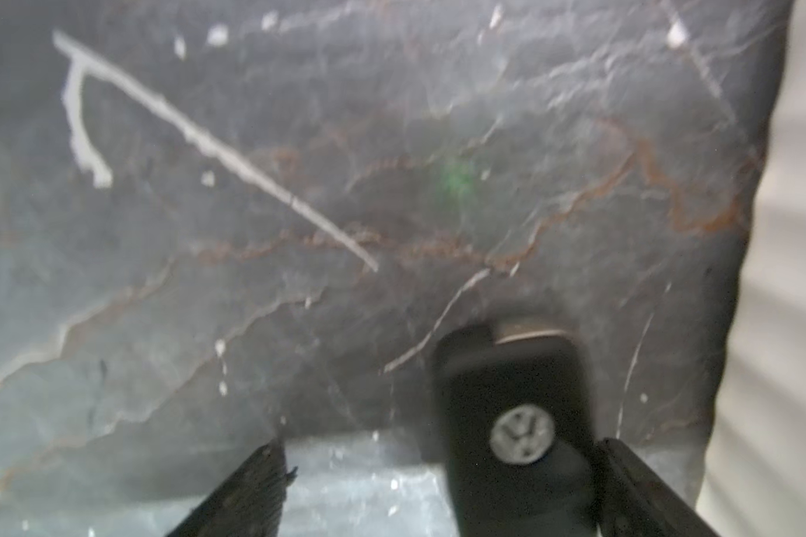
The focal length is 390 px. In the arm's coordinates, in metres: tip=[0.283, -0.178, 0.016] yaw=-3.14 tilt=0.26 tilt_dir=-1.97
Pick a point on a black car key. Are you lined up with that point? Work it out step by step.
Black car key: at (517, 457)
Going straight down, the gripper lands at: (439, 469)
Gap right in the image ~ 0.015 m
Gap up in the image ~ 0.012 m
Image right, in the arm's axes = (cos(yaw), sin(yaw)) = (cos(-3.14), sin(-3.14)) = (-1.000, -0.002)
Image up, in the arm's axes = (-sin(yaw), cos(yaw)) = (0.002, -1.000)
Move = gap right * image right + gap up * image up = 0.015 * (-1.000, -0.002) + 0.012 * (0.002, -1.000) = (-0.015, -0.012) m
Goal = tip + move = (0.283, -0.178) + (-0.015, -0.012) = (0.268, -0.190) m
Length of the move = sqrt((-0.015)**2 + (-0.012)**2) = 0.019 m
Lined up (within 0.02 m)? 0.019 < 0.02, so yes
